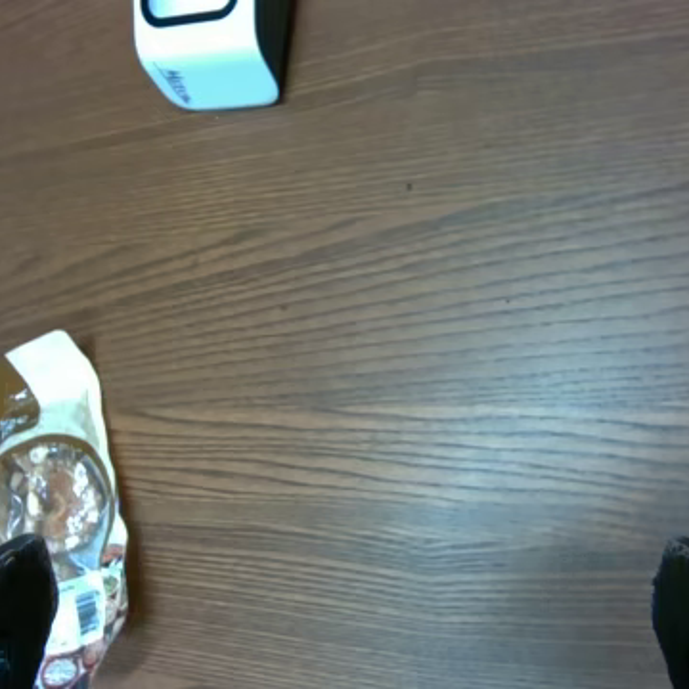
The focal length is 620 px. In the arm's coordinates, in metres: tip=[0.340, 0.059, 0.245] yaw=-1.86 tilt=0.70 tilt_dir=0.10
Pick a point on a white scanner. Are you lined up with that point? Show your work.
White scanner: at (209, 41)
Going straight down, the gripper lands at: (496, 500)
Offset right in the picture: about -0.159 m
Offset up in the picture: about 0.278 m
Picture right, in the arm's axes = (cos(yaw), sin(yaw)) = (cos(-1.86), sin(-1.86)) = (-0.285, -0.958)
Picture up, in the arm's axes = (-sin(yaw), cos(yaw)) = (0.958, -0.285)
Move = offset right * picture right + offset up * picture up = -0.159 * (-0.285, -0.958) + 0.278 * (0.958, -0.285) = (0.312, 0.073) m
New position = tip + move = (0.340, 0.059) + (0.312, 0.073) = (0.652, 0.132) m
Length of the move = sqrt(0.312^2 + 0.073^2) = 0.320 m
Lined up (within 0.02 m)? 0.320 >= 0.02, so no
